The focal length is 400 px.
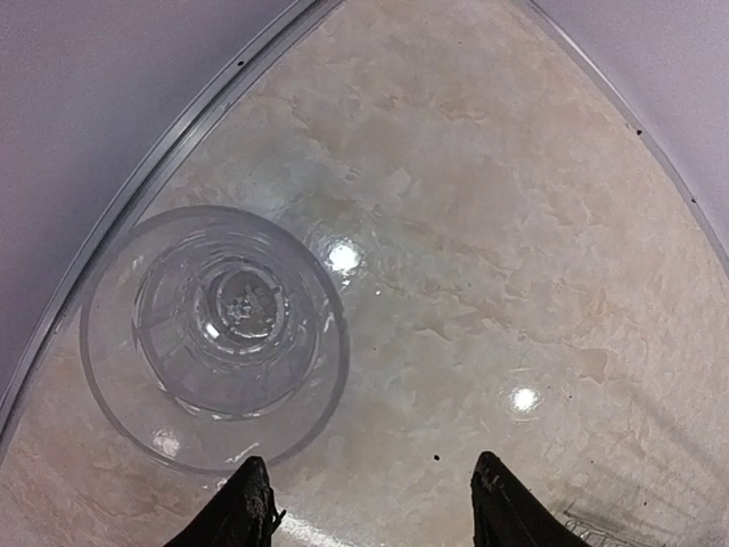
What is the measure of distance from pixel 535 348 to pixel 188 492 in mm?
274

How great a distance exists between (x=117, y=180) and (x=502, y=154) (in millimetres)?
276

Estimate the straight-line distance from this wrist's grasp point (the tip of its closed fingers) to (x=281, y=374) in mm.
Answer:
164

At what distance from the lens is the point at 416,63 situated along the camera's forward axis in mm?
257

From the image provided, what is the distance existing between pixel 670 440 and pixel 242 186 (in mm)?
461

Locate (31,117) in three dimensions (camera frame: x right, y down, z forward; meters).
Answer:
(-0.179, -0.084, 0.151)

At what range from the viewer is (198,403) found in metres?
0.240

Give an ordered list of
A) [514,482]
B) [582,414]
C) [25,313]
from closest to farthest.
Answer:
[514,482], [25,313], [582,414]

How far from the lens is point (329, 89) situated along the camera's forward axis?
9.76 inches

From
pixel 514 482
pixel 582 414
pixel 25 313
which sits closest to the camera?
pixel 514 482

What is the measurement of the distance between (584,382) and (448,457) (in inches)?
5.01

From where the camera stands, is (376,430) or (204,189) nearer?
(204,189)

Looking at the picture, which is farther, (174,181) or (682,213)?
(682,213)

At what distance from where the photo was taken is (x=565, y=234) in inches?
10.94

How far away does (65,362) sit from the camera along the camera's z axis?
22.4cm

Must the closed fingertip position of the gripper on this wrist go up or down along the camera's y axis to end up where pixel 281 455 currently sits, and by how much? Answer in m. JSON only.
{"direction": "down", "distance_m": 0.071}

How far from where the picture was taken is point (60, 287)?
0.241 meters

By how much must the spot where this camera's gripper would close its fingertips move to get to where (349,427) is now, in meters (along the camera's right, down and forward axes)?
(-0.012, 0.052, 0.162)

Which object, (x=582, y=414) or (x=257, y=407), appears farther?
(x=582, y=414)

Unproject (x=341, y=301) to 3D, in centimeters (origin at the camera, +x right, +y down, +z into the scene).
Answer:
(-1.6, 1.7, 25.3)

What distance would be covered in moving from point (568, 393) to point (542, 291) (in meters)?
0.089

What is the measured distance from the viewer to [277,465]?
0.249 meters

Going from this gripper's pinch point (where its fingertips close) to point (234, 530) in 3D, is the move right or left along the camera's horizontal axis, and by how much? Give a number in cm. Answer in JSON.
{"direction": "left", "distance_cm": 2.8}

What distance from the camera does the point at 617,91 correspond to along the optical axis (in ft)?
0.991

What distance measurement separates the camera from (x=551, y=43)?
0.275 meters

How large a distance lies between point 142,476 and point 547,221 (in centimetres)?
35.0

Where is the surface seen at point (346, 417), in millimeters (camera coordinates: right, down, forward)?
(-13, 95, 256)
